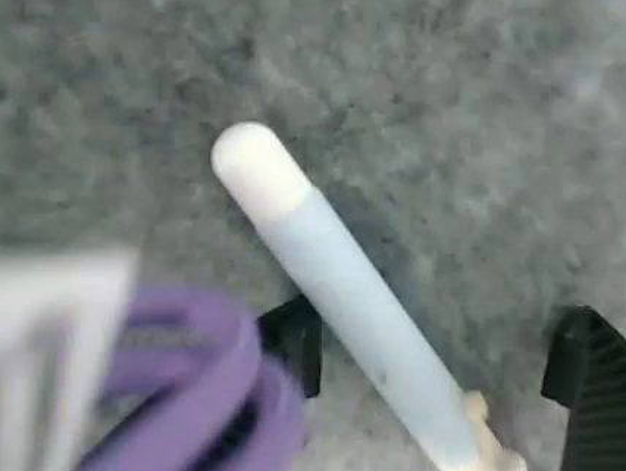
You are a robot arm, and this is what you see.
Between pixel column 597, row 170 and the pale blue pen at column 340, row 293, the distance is 0.048 m.
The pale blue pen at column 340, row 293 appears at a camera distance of 0.110 m.
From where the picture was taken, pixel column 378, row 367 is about 0.113 m away.
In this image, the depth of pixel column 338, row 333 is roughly 0.114 m.
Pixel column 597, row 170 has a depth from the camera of 0.109 m.
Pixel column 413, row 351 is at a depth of 0.113 m.
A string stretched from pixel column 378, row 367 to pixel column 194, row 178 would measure 0.044 m.
